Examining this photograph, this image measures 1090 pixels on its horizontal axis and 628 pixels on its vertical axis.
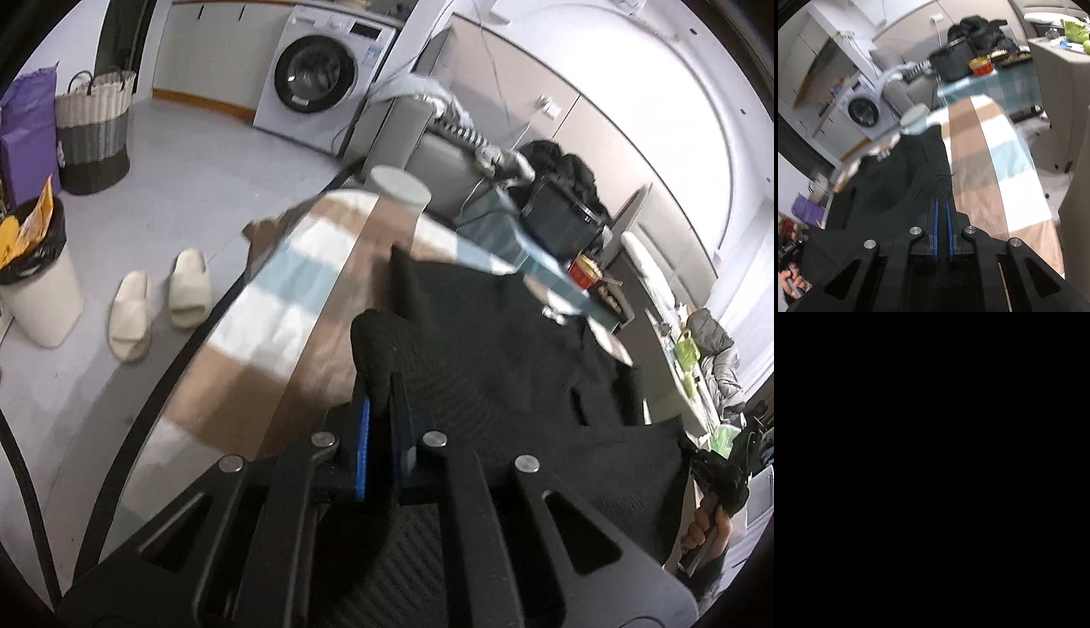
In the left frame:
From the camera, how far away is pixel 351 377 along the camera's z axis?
0.241 m

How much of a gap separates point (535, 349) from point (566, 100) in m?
2.595

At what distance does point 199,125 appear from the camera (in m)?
1.634

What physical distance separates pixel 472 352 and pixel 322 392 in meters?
0.164

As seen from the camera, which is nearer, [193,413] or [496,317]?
[193,413]

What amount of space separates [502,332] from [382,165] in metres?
1.545

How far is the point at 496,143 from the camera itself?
6.921ft

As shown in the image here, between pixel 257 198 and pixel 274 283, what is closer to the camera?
pixel 274 283

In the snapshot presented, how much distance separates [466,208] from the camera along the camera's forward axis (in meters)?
1.606

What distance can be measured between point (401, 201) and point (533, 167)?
115.2cm

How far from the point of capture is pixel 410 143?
1525 mm

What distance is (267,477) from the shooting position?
6.6 centimetres

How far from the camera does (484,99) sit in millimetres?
1891

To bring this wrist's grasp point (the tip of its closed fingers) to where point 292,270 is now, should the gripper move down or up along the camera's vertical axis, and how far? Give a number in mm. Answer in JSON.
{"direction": "up", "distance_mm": 71}

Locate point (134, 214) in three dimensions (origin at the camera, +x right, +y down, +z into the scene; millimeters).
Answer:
(-1036, -392, 914)

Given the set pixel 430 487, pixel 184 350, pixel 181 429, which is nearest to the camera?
pixel 430 487

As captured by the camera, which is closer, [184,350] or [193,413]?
[193,413]

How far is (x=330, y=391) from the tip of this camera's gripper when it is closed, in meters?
0.107

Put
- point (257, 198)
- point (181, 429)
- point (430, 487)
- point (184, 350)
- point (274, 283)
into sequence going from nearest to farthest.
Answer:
point (430, 487), point (181, 429), point (274, 283), point (184, 350), point (257, 198)

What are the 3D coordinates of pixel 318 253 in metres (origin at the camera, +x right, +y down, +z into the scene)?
(-0.066, -0.059, 0.324)

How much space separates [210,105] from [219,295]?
2.196 metres

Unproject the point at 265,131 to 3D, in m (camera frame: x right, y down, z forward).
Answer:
(-0.847, -1.320, 1.855)

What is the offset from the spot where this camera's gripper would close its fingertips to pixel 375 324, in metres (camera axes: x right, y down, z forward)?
(-0.002, -0.025, 0.038)

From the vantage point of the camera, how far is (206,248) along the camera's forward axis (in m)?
0.977

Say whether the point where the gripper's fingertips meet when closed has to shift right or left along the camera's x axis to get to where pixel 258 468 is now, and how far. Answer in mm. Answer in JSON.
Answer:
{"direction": "left", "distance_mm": 33}

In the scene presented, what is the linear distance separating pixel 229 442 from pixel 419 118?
1.719 metres

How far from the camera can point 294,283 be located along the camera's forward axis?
0.928ft
